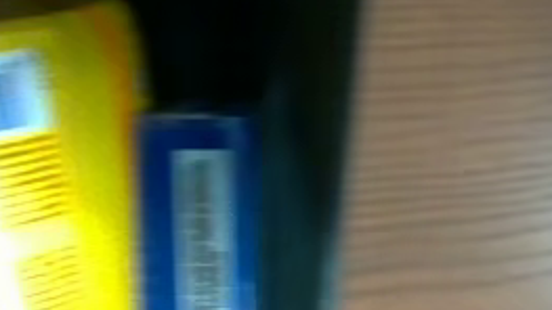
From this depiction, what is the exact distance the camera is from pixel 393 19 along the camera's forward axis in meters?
0.192

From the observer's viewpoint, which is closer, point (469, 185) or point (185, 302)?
point (185, 302)

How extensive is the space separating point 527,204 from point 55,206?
17.1 cm

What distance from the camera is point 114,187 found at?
12.6 centimetres

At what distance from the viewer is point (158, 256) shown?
122 millimetres

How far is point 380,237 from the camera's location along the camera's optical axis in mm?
220

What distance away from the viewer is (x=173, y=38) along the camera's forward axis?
146 mm

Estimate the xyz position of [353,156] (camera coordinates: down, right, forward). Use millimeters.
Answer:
(0, 24, 205)

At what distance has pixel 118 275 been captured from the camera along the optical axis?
0.429ft

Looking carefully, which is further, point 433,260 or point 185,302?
point 433,260

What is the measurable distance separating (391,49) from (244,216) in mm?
94

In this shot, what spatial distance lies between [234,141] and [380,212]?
0.108m

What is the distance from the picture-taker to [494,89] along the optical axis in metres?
0.212

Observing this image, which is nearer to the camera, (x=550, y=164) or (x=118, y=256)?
(x=118, y=256)

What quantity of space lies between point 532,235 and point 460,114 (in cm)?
6.2

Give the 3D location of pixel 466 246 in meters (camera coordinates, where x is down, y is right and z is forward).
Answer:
(0.032, 0.067, 0.233)

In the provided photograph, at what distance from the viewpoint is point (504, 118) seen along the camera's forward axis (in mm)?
218

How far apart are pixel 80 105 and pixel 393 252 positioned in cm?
13.4

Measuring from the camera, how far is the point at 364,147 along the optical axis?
205 mm

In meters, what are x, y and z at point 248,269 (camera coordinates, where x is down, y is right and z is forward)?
(0.020, -0.005, 0.123)

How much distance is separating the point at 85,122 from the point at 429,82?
116mm
